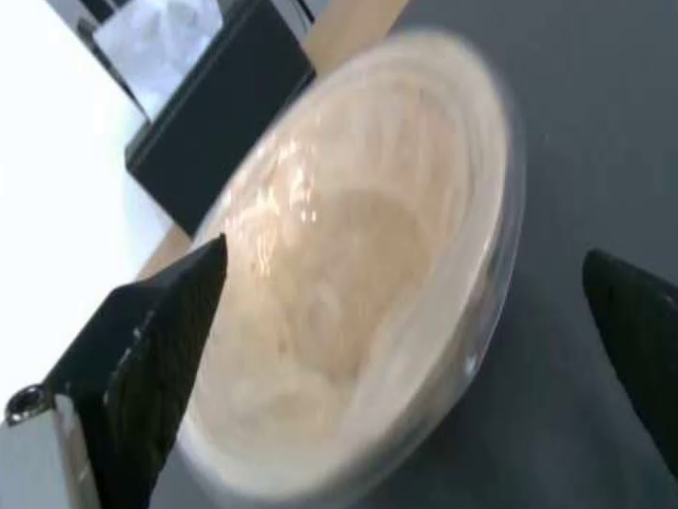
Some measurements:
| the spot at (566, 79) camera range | 23.9 cm |
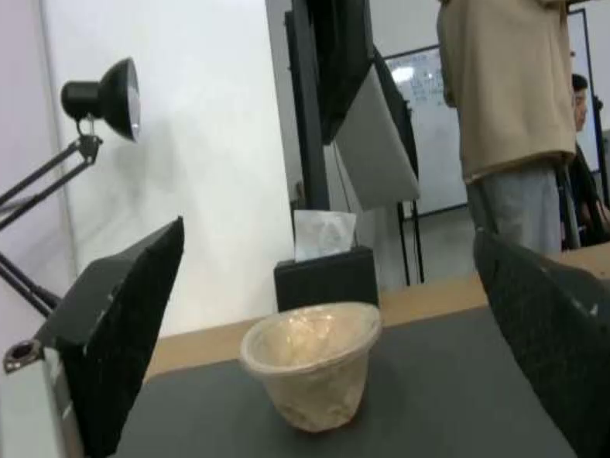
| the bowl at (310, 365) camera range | 31.0 cm |
